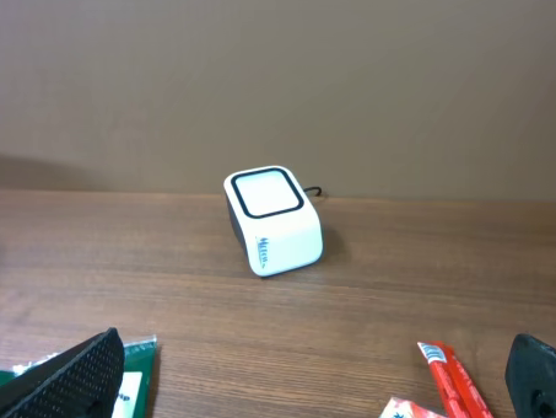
From the lens, point [210, 27] is about 22.4 in away.
The additional distance from the camera to point [377, 407], beyond point [30, 395], is 8.6 in.
In this photo, of point [403, 15] and point [237, 403], the one closer to the camera is point [237, 403].
Point [289, 98] appears at a camera distance of 23.2 in.
Between point [289, 98] and point [237, 403], the distance is 16.6 in.
Point [387, 283] sits 16.5 in from the camera.
